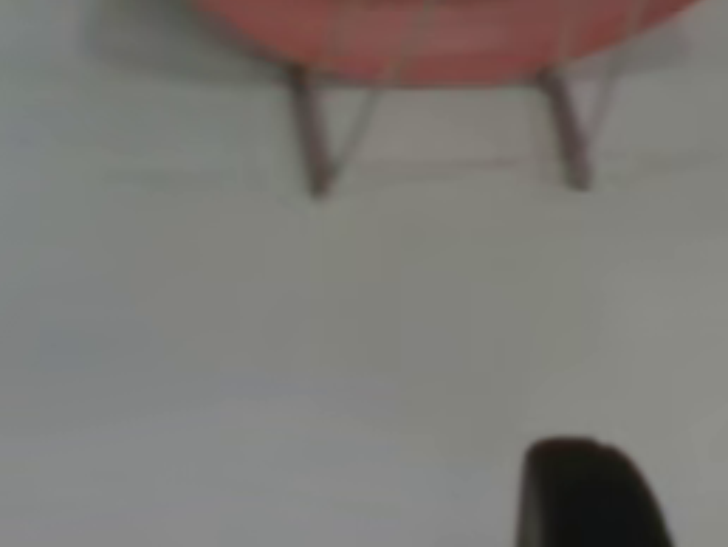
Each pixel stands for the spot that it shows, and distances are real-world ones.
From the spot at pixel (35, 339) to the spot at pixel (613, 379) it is 16.7 centimetres.
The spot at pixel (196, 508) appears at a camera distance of 46.8 centimetres.
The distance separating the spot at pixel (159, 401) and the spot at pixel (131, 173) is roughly 7.6 centimetres.
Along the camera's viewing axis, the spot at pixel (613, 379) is 51.1 centimetres out.
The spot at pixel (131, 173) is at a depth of 51.6 centimetres.
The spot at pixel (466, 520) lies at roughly 48.1 centimetres from the camera.
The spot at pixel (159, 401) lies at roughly 48.1 centimetres from the camera.
